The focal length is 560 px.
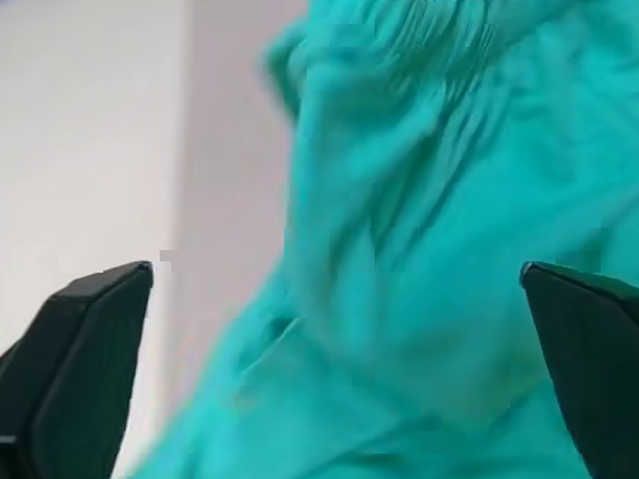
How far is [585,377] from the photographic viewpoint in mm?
90

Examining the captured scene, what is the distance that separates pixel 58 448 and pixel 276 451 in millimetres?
174

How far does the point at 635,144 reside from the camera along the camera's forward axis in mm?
232

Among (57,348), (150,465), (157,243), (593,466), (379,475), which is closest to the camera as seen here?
(57,348)

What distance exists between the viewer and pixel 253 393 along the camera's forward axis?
24.1 centimetres

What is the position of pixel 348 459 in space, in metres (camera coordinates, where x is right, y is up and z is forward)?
(0.011, -0.084, 0.210)

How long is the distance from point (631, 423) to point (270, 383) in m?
0.18

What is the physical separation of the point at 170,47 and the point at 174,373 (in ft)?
1.00

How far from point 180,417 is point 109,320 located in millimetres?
205

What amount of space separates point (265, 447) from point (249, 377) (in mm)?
31

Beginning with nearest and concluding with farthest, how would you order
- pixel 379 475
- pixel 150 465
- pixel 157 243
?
pixel 379 475 < pixel 150 465 < pixel 157 243

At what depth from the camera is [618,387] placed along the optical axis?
0.08m

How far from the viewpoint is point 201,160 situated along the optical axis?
0.37m

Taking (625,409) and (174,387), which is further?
(174,387)

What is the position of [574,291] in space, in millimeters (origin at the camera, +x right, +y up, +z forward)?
(42, -9, 93)

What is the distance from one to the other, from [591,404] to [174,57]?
0.44m

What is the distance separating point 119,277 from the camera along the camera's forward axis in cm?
8.7

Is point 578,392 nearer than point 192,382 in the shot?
Yes

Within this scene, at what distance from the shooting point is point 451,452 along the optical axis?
199 mm

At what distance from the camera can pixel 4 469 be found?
0.06m

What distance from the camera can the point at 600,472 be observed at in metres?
0.09

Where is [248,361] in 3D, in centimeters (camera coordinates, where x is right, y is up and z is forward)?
(-3.4, -5.7, 25.5)

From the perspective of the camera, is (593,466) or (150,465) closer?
(593,466)
